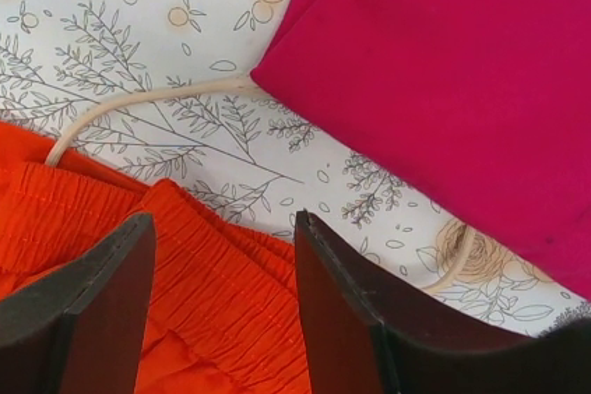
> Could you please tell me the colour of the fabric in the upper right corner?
Magenta, or deep pink
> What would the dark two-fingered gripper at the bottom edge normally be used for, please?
Grasping and holding objects
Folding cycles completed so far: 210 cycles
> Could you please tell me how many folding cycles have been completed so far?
210 cycles
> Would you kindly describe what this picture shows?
A dark two-fingered gripper is over a ribbed orange-red cloth, with a smooth magenta cloth and parts of a pale cord-like curve on a white surface printed with leafy branches.
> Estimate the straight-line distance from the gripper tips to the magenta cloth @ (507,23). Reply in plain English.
I estimate 6.0 inches.
